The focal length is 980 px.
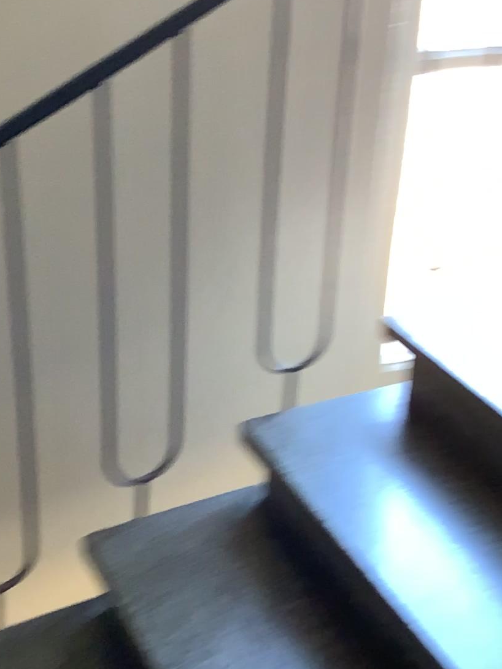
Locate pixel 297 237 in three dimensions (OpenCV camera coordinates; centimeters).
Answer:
(10, -22, 219)

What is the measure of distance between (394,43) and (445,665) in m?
1.40

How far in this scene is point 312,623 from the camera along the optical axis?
1.70 m

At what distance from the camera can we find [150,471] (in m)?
2.34

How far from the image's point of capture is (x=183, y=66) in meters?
1.63

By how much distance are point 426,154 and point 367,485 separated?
0.68 m

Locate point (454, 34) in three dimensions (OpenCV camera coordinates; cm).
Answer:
(49, -72, 234)

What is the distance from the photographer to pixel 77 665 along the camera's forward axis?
1.79 meters

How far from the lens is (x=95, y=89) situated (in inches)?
70.4

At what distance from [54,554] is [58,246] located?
0.78 m

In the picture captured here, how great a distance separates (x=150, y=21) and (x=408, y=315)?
771 mm

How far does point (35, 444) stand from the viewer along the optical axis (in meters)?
2.18

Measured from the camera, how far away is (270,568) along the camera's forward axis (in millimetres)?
1803

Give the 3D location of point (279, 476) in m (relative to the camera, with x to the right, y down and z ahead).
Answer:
(0.05, 0.25, 1.80)

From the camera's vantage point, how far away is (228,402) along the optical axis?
7.65 ft

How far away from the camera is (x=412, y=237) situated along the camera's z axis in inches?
82.0
